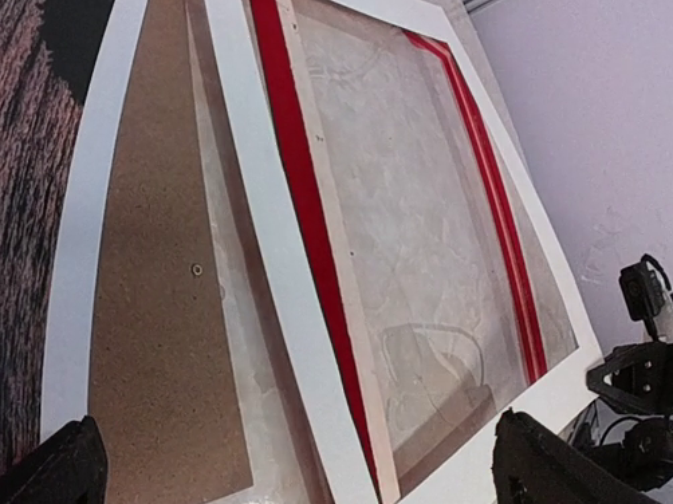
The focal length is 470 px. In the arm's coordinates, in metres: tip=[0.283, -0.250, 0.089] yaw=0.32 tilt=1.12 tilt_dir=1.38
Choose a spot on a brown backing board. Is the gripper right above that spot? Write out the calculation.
Brown backing board: pixel (162, 388)
Where the gripper would land: (135, 438)
Offset right in the image ~ 0.009 m
Offset up in the image ~ 0.019 m
Image right, in the arm's axes = (cos(yaw), sin(yaw)) = (cos(0.32), sin(0.32)) = (0.949, 0.315)
Image up, in the arm's axes = (-sin(yaw), cos(yaw)) = (-0.315, 0.949)
Move = offset right * image right + offset up * image up = 0.009 * (0.949, 0.315) + 0.019 * (-0.315, 0.949) = (0.003, 0.021) m
Goal = tip + move = (0.283, -0.250) + (0.003, 0.021) = (0.286, -0.229) m
Distance to move = sqrt(0.003**2 + 0.021**2) = 0.021 m
Lined up (within 0.02 m)? 0.021 >= 0.02, so no
